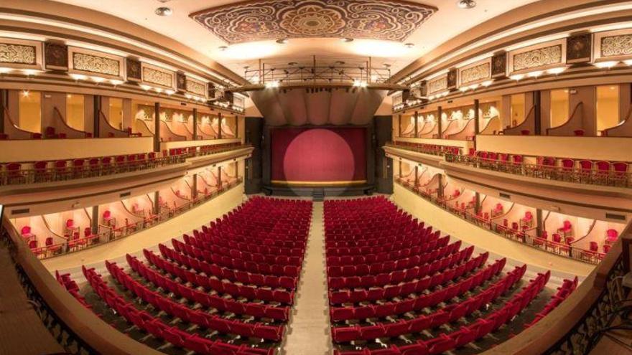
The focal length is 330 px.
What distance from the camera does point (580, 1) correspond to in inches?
367

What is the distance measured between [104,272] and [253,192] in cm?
1793

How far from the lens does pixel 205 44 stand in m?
14.5

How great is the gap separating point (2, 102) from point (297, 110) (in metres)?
16.6

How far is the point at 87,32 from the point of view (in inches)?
431

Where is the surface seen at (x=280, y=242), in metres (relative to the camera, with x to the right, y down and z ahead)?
(-1.32, 2.40, 12.16)

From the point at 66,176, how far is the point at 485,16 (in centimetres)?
1472

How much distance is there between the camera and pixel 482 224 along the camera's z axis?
44.5 feet

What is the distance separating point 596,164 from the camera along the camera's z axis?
922cm

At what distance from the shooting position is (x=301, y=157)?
27453 mm

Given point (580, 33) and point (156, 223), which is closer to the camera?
point (580, 33)

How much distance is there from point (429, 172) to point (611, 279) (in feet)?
65.7

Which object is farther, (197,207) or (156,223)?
(197,207)

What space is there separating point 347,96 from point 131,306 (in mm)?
19036

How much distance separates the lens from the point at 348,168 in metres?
27.6

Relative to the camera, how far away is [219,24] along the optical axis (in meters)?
11.7

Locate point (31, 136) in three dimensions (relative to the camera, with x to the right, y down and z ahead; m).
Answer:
(-9.08, -1.31, 10.48)

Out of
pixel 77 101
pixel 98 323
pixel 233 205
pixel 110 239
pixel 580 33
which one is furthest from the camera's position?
pixel 233 205

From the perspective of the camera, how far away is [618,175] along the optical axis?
8188 millimetres

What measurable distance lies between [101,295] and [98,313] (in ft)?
1.42

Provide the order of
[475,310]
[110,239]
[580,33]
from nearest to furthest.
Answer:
1. [475,310]
2. [580,33]
3. [110,239]

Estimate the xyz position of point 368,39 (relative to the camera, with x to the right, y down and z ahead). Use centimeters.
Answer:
(219, -576, 1362)

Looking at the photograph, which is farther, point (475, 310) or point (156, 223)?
point (156, 223)
